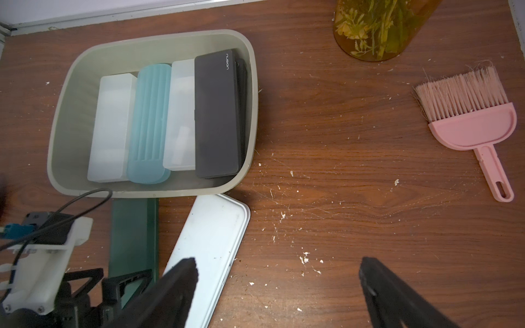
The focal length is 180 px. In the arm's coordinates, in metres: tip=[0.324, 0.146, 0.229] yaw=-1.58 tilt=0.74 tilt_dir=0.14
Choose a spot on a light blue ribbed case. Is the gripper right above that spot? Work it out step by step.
Light blue ribbed case: pixel (146, 171)
Spot straight below the gripper: (287, 235)
Error right in the image ≈ -0.244 m
Error up in the image ≈ 0.098 m
Image right, in the arm's axes = (cos(yaw), sin(yaw)) = (cos(-1.58), sin(-1.58)) = (-0.009, -1.000)
Image up, in the arm's axes = (-sin(yaw), cos(yaw)) = (1.000, -0.009)
Move = error right × image right + error up × image up = -0.244 × (-0.009, -1.000) + 0.098 × (1.000, -0.009) = (0.100, 0.243) m
Target = tip + move = (0.324, 0.146) + (0.100, 0.243) = (0.424, 0.389) m
Length of the move = √(0.100² + 0.243²) = 0.263 m
Lined up (within 0.02 m)? 0.263 ≥ 0.02, so no
